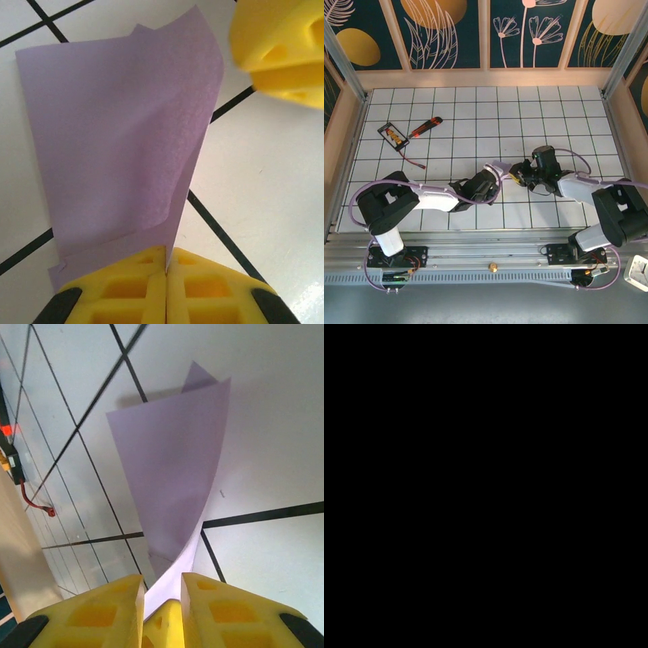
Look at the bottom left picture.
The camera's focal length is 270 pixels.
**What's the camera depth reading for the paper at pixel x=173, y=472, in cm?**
14.5

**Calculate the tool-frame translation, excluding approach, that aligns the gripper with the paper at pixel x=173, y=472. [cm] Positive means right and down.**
0.7, -1.5

